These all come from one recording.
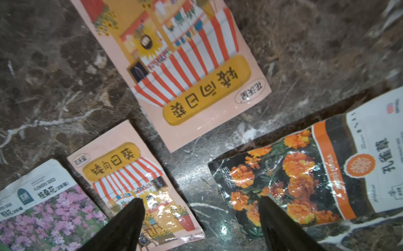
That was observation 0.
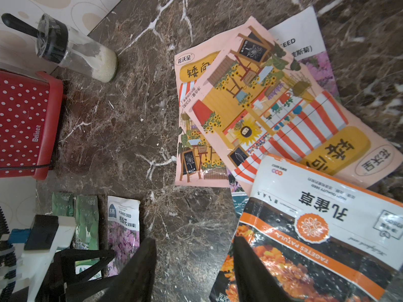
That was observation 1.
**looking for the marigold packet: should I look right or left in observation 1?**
right

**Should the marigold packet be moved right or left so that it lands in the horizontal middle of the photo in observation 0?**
left

